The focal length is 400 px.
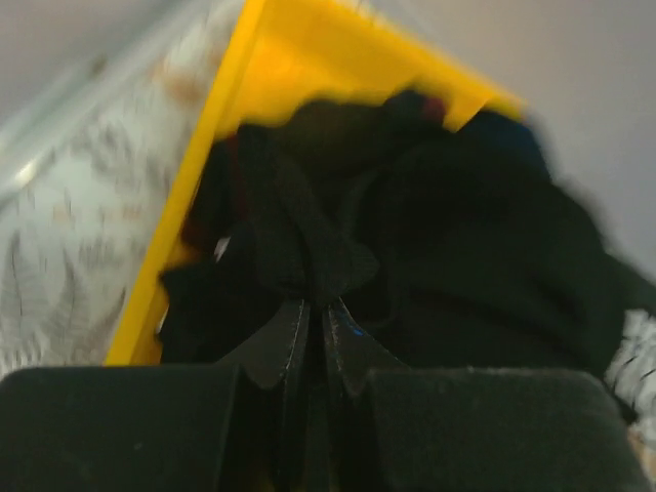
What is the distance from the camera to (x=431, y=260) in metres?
0.20

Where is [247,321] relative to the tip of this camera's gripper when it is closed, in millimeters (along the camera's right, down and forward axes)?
(-36, 19, 60)

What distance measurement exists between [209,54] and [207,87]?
0.095 ft

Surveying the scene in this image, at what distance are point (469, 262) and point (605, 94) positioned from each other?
0.926ft

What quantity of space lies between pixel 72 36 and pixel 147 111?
0.212 feet

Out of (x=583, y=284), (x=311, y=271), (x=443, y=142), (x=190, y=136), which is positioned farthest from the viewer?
(x=190, y=136)

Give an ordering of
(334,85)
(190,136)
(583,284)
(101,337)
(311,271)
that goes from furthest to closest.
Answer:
1. (334,85)
2. (190,136)
3. (101,337)
4. (583,284)
5. (311,271)

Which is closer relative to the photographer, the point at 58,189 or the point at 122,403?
the point at 122,403

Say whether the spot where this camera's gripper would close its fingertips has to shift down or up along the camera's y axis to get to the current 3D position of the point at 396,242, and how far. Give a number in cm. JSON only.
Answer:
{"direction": "up", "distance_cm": 2.2}

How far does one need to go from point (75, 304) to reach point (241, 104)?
188 mm

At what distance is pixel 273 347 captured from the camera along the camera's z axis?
0.292 feet

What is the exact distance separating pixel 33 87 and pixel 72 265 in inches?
4.94

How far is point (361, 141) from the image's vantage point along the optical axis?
0.23m

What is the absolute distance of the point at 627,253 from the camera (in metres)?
0.49

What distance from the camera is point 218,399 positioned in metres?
0.04

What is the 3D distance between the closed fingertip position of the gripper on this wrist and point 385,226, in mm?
73

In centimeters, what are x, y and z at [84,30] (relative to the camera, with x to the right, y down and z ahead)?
(-16.4, -15.3, 27.7)

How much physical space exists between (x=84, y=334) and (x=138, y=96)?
7.08 inches

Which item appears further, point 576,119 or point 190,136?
point 576,119

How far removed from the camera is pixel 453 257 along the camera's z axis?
0.20 meters

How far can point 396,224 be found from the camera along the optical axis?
20.8 cm

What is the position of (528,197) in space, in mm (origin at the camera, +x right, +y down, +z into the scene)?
(112, -28, 215)

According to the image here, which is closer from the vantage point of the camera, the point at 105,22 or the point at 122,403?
the point at 122,403

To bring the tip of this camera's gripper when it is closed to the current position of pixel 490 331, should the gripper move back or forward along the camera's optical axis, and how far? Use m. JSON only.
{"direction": "forward", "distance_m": 0.041}

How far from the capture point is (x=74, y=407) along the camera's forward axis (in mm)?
32

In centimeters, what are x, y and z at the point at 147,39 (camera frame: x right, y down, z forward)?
(-13.5, -16.4, 31.0)

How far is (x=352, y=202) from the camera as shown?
19.8cm
